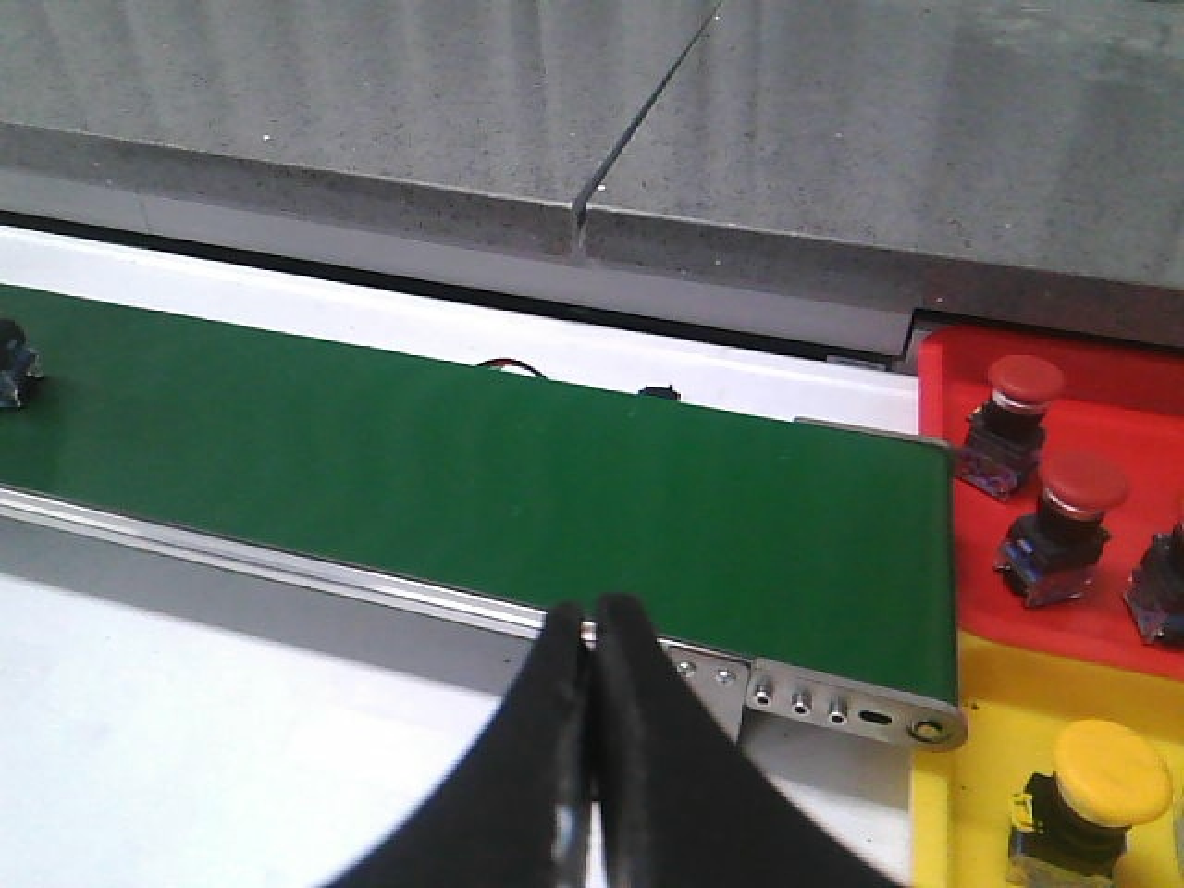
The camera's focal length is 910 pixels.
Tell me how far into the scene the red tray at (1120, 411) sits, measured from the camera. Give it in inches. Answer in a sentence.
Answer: From the viewpoint of this photo, the red tray at (1120, 411) is 22.6in away.
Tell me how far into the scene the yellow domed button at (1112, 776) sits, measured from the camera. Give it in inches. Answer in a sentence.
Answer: From the viewpoint of this photo, the yellow domed button at (1112, 776) is 12.3in away.
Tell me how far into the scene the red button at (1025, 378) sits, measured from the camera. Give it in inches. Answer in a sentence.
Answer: From the viewpoint of this photo, the red button at (1025, 378) is 18.8in away.
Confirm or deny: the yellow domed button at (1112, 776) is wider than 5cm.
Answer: Nope
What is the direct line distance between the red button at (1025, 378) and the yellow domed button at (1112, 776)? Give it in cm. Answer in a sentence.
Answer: The 3D distance between the red button at (1025, 378) and the yellow domed button at (1112, 776) comes to 22.4cm.
